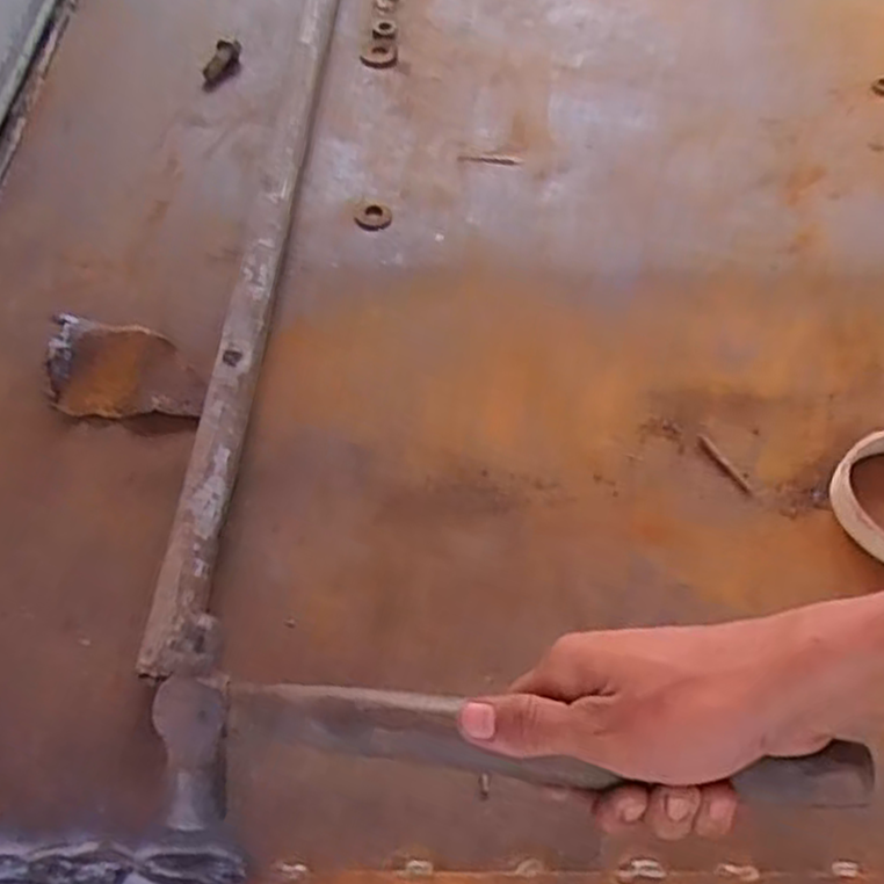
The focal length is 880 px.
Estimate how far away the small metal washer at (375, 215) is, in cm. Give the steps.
Edges: (353, 217), (392, 217)
Real size ≈ 2.7 cm
Size in pixels = 392 - 353 = 39 px
Depth = focal length × real size / size in pixels = 880 × 2.7 / 39 = 60.9 cm
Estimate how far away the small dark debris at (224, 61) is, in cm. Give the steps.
Edges: (235, 39), (208, 90)
Real size ≈ 4.7 cm
Size in pixels = √((235 - 208)² + (90 - 39)²) = 58 px
Depth = focal length × real size / size in pixels = 880 × 4.7 / 58 = 71.3 cm
